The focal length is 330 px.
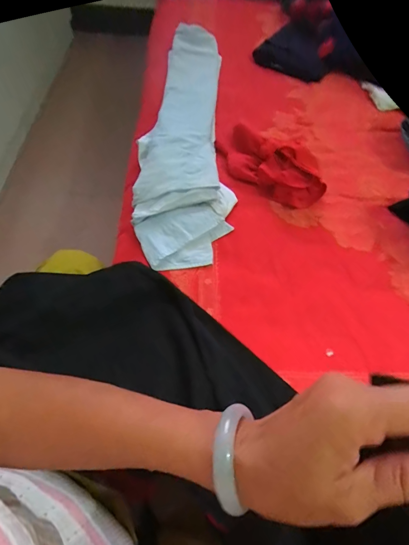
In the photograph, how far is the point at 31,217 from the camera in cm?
111.4

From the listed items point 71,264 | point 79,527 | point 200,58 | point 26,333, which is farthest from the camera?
point 200,58

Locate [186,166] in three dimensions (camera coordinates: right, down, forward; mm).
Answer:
(-30, -179, 556)

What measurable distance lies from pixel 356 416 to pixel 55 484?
34.5 cm

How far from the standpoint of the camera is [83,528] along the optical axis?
325 millimetres

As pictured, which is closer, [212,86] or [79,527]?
[79,527]

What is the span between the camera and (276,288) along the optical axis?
51.2 cm

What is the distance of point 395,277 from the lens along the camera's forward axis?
53.3 cm

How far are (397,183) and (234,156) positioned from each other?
32.2cm

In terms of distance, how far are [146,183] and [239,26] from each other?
0.59m

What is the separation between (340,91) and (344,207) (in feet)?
1.23

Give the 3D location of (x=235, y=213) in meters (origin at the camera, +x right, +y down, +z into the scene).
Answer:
(0.052, -0.100, 0.561)

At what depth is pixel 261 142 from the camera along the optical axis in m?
0.64

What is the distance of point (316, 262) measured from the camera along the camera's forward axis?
0.54 meters

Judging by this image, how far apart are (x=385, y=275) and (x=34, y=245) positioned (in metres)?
1.18

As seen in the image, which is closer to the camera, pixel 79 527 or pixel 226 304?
pixel 79 527

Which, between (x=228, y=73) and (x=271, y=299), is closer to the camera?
(x=271, y=299)

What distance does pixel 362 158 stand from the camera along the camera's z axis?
0.67 metres

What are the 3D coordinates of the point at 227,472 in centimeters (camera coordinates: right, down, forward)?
(1.3, 11.4, 18.8)

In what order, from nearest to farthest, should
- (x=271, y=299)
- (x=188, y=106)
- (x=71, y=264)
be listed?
(x=271, y=299)
(x=71, y=264)
(x=188, y=106)

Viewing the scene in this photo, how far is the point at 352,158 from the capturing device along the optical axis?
0.67 meters

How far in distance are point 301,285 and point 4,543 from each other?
0.45 m

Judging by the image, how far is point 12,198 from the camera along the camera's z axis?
98.9cm
